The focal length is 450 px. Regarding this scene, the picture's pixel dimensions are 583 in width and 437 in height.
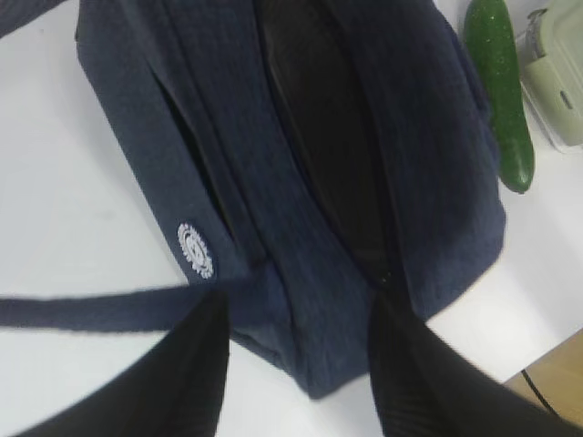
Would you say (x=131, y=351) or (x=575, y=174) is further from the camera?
(x=575, y=174)

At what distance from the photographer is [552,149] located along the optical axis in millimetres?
441

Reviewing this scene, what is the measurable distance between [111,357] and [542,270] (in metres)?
0.39

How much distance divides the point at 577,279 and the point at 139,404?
48.6 cm

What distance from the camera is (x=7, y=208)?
0.971 feet

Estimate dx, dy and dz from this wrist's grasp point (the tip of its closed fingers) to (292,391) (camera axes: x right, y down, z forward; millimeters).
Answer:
(-1, 116, 235)

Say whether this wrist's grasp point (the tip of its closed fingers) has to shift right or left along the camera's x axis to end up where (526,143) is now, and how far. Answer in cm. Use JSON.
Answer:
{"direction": "right", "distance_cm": 20.0}

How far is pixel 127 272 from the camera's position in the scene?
1.044ft

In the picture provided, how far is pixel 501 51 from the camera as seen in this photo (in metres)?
0.39

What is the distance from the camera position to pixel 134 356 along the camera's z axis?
319 mm

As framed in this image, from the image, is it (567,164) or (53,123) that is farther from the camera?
(567,164)

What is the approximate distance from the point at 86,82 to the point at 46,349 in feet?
0.60

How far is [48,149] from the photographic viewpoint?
0.999ft

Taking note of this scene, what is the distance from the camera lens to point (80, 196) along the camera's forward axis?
0.31m

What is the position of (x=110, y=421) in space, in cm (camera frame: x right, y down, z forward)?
(-2.6, 3.1, 6.5)

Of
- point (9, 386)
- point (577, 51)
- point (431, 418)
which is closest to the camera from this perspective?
point (431, 418)

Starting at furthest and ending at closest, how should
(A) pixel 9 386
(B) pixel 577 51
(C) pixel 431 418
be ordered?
(B) pixel 577 51 → (A) pixel 9 386 → (C) pixel 431 418

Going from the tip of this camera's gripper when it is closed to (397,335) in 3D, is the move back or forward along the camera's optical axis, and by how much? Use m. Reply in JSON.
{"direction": "back", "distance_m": 0.028}

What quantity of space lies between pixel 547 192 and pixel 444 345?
16.22 inches

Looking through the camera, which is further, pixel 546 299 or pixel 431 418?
pixel 546 299

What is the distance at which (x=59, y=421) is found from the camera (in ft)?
0.21

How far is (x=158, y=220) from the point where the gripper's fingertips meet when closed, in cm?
19.8

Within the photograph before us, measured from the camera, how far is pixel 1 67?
0.973 ft

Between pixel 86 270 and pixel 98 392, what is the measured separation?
0.26m

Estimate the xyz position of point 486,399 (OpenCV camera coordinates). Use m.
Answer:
(0.030, 0.030, 0.070)

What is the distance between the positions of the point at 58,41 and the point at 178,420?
309mm

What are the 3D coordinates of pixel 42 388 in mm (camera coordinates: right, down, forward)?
(-165, 122, 299)
